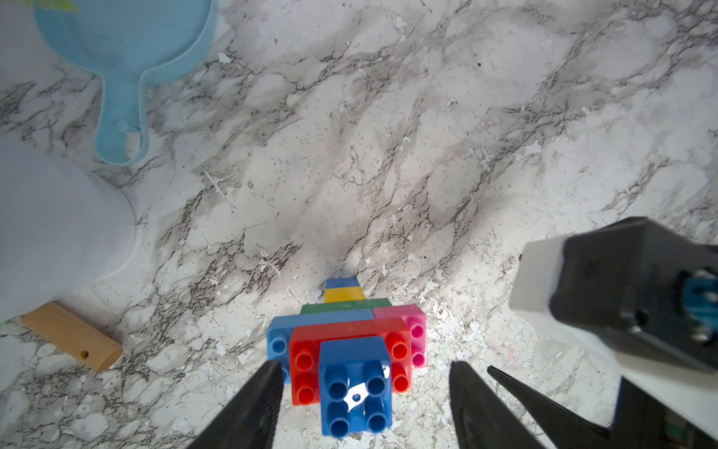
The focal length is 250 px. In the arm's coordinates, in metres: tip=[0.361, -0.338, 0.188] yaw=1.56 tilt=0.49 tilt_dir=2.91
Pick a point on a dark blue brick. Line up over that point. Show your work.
Dark blue brick: pixel (355, 384)
Where the gripper would land: (359, 356)
Offset right in the picture: about -0.002 m
Offset up in the picture: about -0.011 m
Picture right, in the arm's axes = (cos(yaw), sin(yaw)) = (cos(1.56), sin(1.56)) = (0.011, 1.000)
Picture up, in the arm's axes = (-sin(yaw), cos(yaw)) = (-1.000, 0.011)
Move = offset right * picture right + offset up * picture up = -0.002 * (0.011, 1.000) + (-0.011) * (-1.000, 0.011) = (0.011, -0.002) m
New position = tip + move = (0.361, -0.338) + (0.011, -0.002) = (0.372, -0.340) m
Distance to move = sqrt(0.011^2 + (-0.002)^2) = 0.011 m
Lined up before the move (within 0.02 m)? 0.011 < 0.02, so yes
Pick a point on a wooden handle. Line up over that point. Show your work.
Wooden handle: pixel (71, 336)
Where the gripper would land: (359, 356)
Offset right in the picture: about -0.240 m
Offset up in the picture: about -0.037 m, ignoring height (the point only appears above the landing spot because of the viewpoint)
Picture right, in the arm's axes = (cos(yaw), sin(yaw)) = (cos(1.56), sin(1.56)) = (0.011, 1.000)
Picture up, in the arm's axes = (-sin(yaw), cos(yaw)) = (-1.000, 0.011)
Move = offset right * picture right + offset up * picture up = -0.240 * (0.011, 1.000) + (-0.037) * (-1.000, 0.011) = (0.034, -0.240) m
New position = tip + move = (0.361, -0.338) + (0.034, -0.240) = (0.395, -0.578) m
Distance to move = sqrt(0.034^2 + (-0.240)^2) = 0.242 m
Lined up before the move (within 0.02 m)? 0.242 >= 0.02, so no
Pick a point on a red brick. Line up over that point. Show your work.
Red brick: pixel (306, 362)
Where the gripper would land: (359, 356)
Offset right in the picture: about -0.024 m
Offset up in the picture: about -0.008 m
Picture right, in the arm's axes = (cos(yaw), sin(yaw)) = (cos(1.56), sin(1.56)) = (0.011, 1.000)
Picture up, in the arm's axes = (-sin(yaw), cos(yaw)) = (-1.000, 0.011)
Move = offset right * picture right + offset up * picture up = -0.024 * (0.011, 1.000) + (-0.008) * (-1.000, 0.011) = (0.008, -0.024) m
New position = tip + move = (0.361, -0.338) + (0.008, -0.024) = (0.369, -0.362) m
Distance to move = sqrt(0.008^2 + (-0.024)^2) = 0.025 m
Lined up before the move (within 0.02 m)? 0.025 >= 0.02, so no
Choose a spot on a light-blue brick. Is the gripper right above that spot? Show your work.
Light-blue brick: pixel (277, 338)
Where the gripper would land: (359, 356)
Offset right in the picture: about -0.040 m
Offset up in the picture: about -0.002 m
Picture right, in the arm's axes = (cos(yaw), sin(yaw)) = (cos(1.56), sin(1.56)) = (0.011, 1.000)
Picture up, in the arm's axes = (-sin(yaw), cos(yaw)) = (-1.000, 0.011)
Move = offset right * picture right + offset up * picture up = -0.040 * (0.011, 1.000) + (-0.002) * (-1.000, 0.011) = (0.002, -0.040) m
New position = tip + move = (0.361, -0.338) + (0.002, -0.040) = (0.363, -0.378) m
Distance to move = sqrt(0.002^2 + (-0.040)^2) = 0.040 m
Lined up (within 0.02 m)? 0.040 >= 0.02, so no
